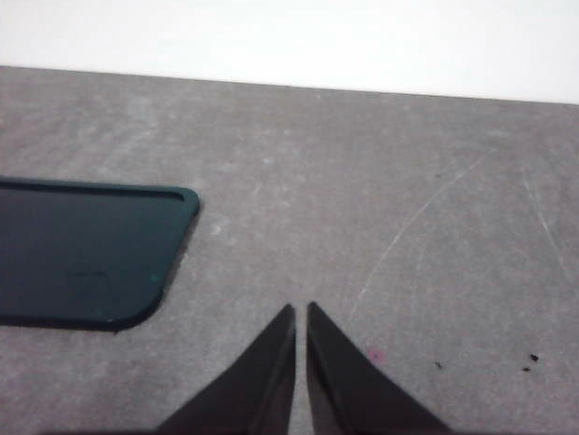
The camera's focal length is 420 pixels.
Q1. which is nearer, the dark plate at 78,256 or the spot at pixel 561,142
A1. the dark plate at 78,256

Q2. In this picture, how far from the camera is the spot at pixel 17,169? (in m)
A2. 0.419 metres

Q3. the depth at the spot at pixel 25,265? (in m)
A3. 0.300 metres

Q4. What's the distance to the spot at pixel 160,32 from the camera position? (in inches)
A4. 25.7 inches

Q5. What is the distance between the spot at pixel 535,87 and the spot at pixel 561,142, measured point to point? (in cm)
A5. 15.8 centimetres

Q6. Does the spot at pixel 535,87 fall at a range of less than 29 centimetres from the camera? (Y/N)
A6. N

